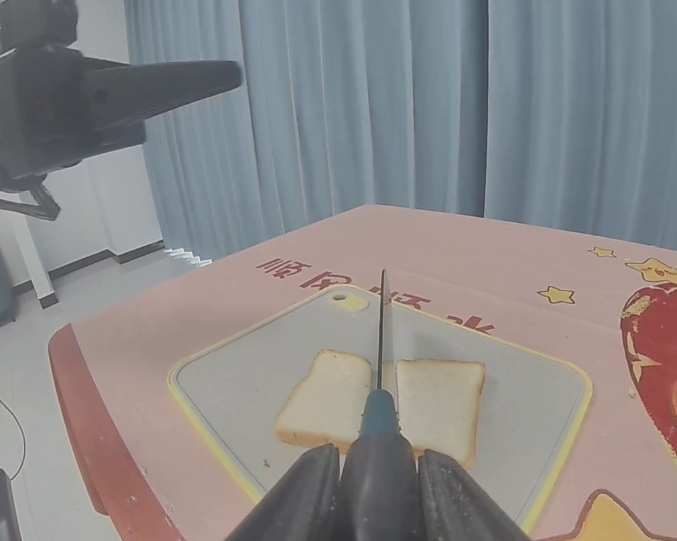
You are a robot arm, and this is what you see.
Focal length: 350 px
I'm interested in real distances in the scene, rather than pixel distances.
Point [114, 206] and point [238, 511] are 3361 millimeters apart.
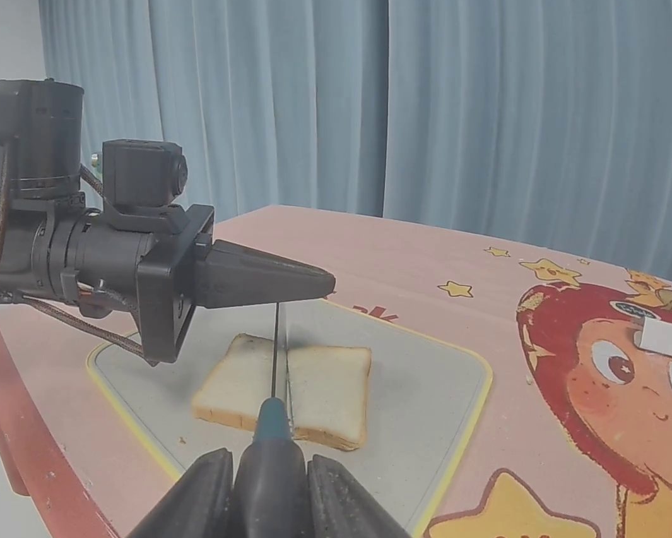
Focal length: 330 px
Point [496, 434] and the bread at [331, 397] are 101 millimeters apart.
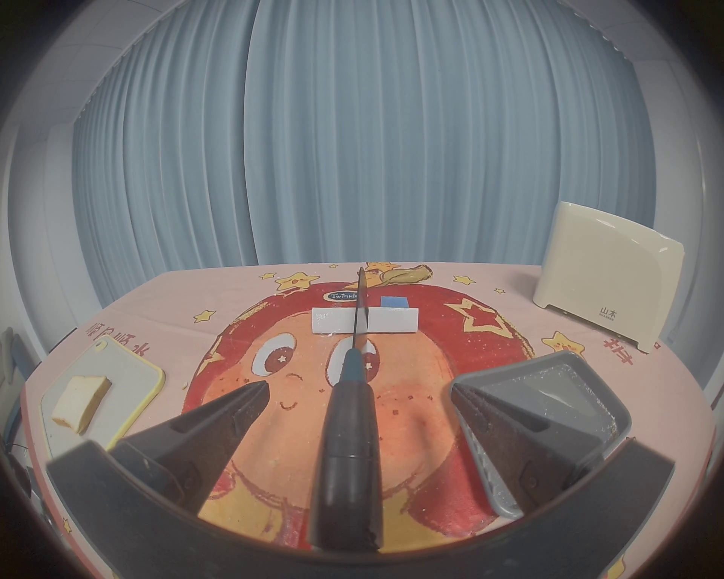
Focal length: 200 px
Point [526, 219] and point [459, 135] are 540 millimeters apart.
